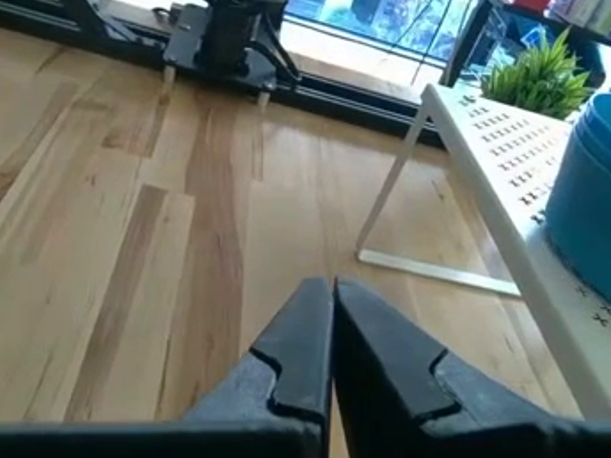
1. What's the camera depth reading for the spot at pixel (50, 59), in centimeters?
It's 57.3 centimeters away.
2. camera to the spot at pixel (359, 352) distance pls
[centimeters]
The camera is 8.1 centimeters from the spot at pixel (359, 352).
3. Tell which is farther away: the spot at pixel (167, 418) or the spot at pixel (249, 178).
The spot at pixel (249, 178), I'd say.
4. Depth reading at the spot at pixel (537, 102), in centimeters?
60.9 centimeters, roughly.
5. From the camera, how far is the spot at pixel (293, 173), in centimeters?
It's 55.0 centimeters away.
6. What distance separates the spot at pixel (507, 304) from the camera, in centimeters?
49.4 centimeters, roughly.
